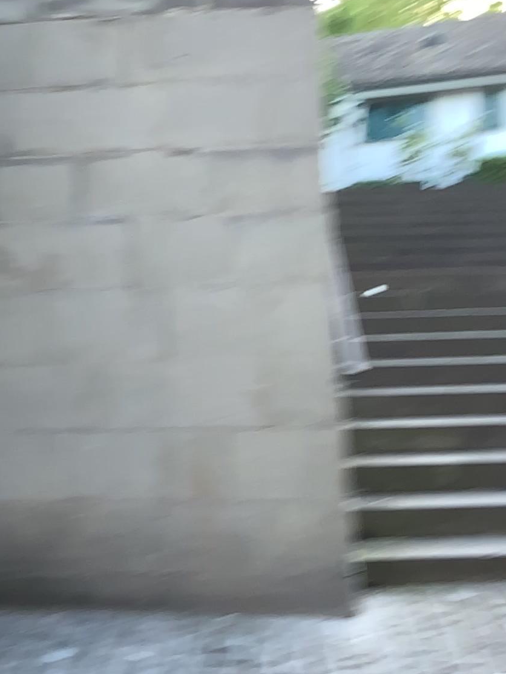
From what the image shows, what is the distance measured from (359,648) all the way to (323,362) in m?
1.10

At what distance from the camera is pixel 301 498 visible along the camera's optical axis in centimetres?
392

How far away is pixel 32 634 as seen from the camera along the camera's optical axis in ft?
11.8

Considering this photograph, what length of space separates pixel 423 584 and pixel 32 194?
7.72ft

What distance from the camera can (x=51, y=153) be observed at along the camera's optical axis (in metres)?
3.98

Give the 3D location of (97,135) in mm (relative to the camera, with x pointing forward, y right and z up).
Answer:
(3970, -650, 840)

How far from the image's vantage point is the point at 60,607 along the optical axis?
3938mm

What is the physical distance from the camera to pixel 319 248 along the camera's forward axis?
391cm

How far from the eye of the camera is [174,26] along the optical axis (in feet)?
13.0

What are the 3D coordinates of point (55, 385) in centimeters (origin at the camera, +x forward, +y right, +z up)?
(398, -82, -20)

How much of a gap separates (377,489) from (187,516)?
1.29 m

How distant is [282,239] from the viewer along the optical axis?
394 cm

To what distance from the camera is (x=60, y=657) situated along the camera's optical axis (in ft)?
11.1

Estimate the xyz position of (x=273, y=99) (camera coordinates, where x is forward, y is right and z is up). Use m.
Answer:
(3.95, 0.09, 0.97)

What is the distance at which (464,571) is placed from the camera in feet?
14.3

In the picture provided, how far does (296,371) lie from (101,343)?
812 millimetres
